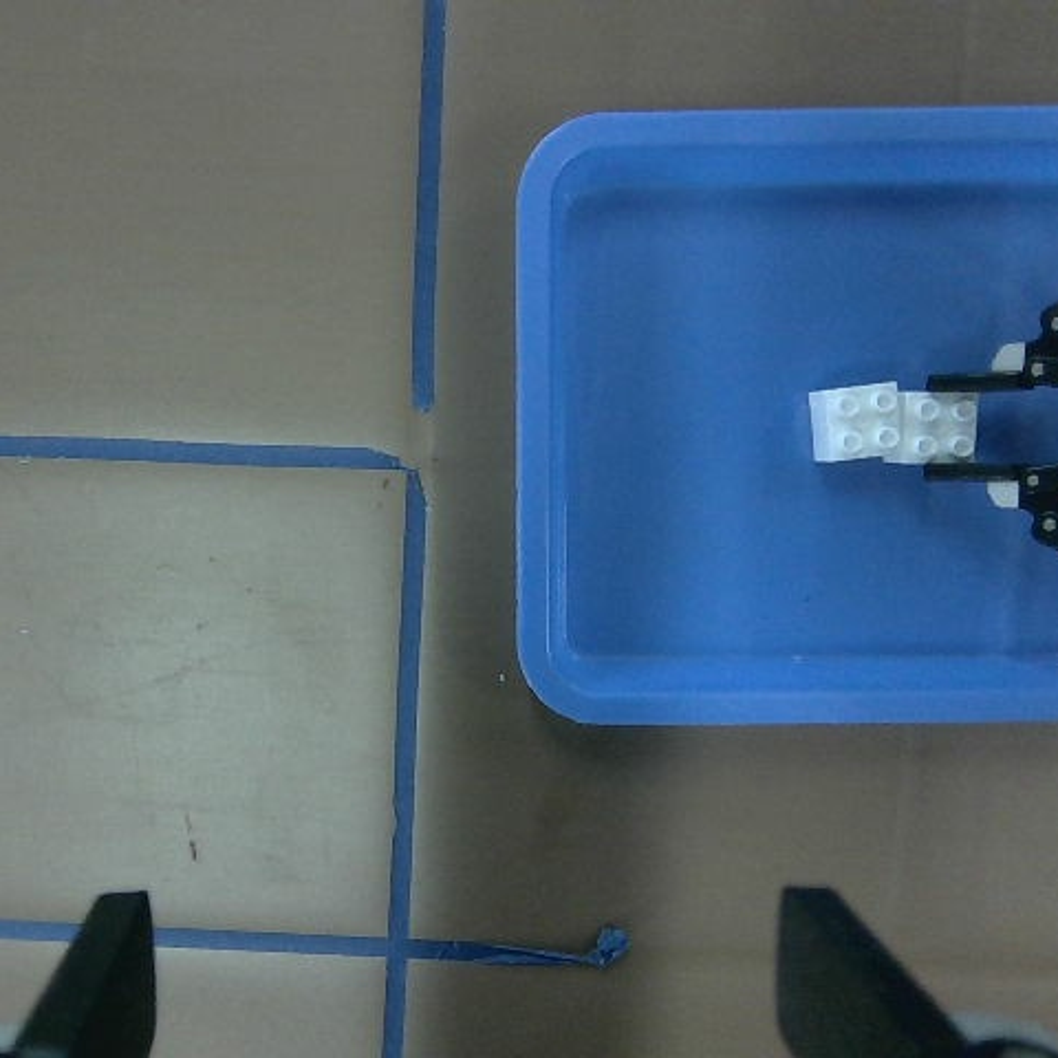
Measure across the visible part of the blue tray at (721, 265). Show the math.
Physical size ≈ 26.2 cm
Edge pixels: (804, 113), (804, 719)
Size in pixels = 719 - 113 = 606 px
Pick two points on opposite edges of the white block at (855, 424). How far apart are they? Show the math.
Physical size ≈ 3.0 cm
Edge pixels: (851, 389), (860, 456)
Size in pixels = √((860 - 851)² + (456 - 389)²) = 68 px
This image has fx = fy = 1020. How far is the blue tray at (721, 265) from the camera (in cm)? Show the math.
Distance = focal length · physical size / size in pixels = 1020 · 26.2 / 606 = 44.1 cm
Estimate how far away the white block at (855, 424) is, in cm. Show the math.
Distance = focal length · physical size / size in pixels = 1020 · 3.0 / 68 = 45.0 cm
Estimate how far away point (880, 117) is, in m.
0.427
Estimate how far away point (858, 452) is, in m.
0.453
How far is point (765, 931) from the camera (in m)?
0.497
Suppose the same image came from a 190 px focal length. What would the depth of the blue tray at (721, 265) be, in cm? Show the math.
Distance = focal length · physical size / size in pixels = 190 · 26.2 / 606 = 8.2 cm
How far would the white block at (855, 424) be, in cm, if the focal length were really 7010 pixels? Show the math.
Distance = focal length · physical size / size in pixels = 7010 · 3.0 / 68 = 309.3 cm
